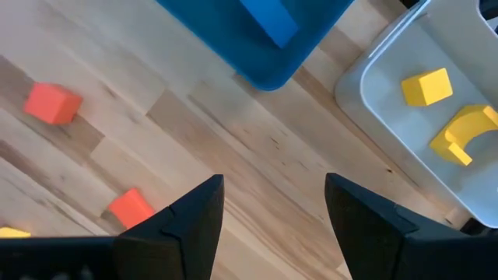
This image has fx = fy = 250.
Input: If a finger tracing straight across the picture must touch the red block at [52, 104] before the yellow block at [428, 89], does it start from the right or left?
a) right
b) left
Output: b) left
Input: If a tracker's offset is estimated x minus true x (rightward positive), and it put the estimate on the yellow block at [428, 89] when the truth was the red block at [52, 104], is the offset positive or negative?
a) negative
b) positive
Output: b) positive
